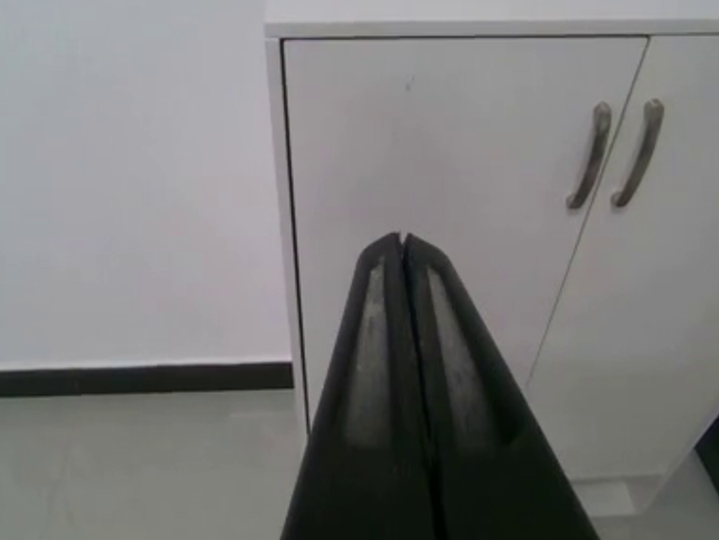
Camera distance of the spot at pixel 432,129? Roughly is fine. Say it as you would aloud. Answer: Four hundred twenty-five millimetres.
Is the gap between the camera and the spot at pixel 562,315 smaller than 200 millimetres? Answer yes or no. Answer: No.
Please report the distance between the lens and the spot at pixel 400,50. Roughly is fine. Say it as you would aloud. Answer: Three hundred eighty-three millimetres.
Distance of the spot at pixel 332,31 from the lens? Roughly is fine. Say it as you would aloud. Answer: Three hundred sixty-nine millimetres.
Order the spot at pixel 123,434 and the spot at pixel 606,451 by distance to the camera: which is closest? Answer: The spot at pixel 606,451.
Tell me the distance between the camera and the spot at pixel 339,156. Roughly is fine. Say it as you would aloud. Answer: Four hundred thirty millimetres.
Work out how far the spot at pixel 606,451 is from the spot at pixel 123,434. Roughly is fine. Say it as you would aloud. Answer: Seven hundred fifteen millimetres.
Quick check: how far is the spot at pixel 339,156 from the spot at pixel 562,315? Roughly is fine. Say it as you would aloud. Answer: Two hundred eighty-two millimetres.
